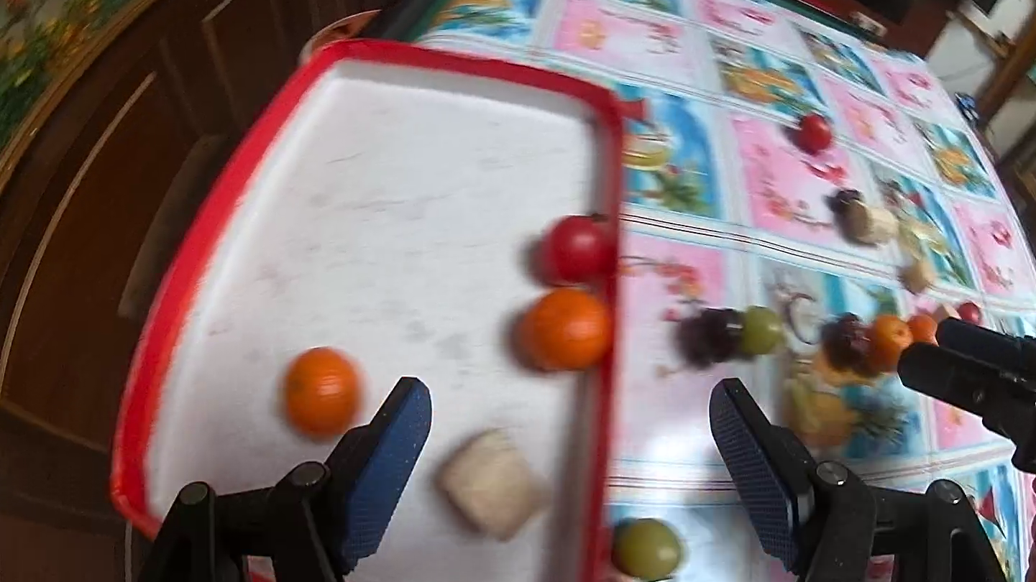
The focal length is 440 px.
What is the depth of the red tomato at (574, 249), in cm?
20.8
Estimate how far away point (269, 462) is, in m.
0.141
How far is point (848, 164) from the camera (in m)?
0.330
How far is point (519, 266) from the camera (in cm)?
21.8
